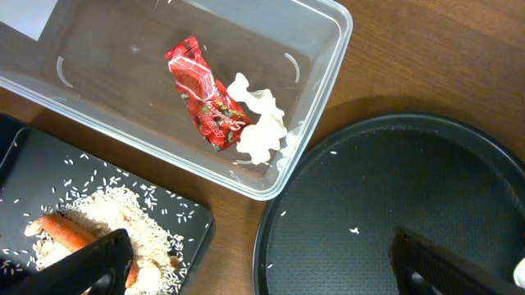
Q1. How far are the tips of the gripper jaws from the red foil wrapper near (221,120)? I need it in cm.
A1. 23cm

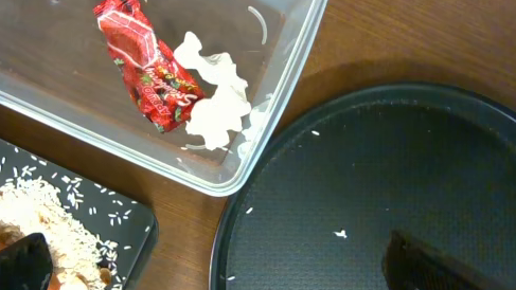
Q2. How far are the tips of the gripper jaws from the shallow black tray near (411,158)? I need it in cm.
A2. 29cm

